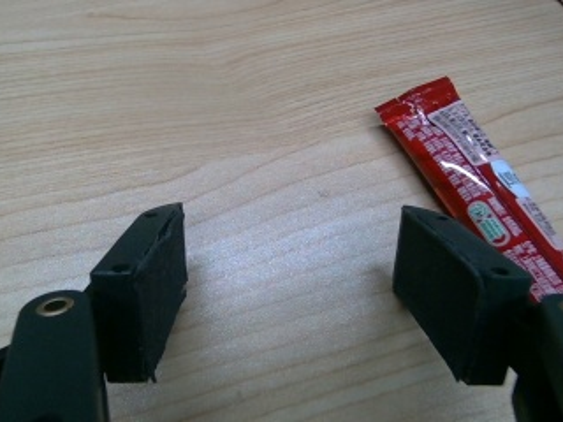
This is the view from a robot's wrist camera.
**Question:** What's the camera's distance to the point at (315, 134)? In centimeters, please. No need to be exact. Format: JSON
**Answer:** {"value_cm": 14}

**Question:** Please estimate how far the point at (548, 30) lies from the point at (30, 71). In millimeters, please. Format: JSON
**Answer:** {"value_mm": 219}

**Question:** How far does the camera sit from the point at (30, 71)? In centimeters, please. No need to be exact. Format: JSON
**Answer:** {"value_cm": 14}

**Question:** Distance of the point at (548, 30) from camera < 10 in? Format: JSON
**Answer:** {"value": true}

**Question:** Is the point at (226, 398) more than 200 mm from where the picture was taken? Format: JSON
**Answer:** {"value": false}

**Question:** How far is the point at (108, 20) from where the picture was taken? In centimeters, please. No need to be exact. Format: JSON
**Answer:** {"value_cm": 16}

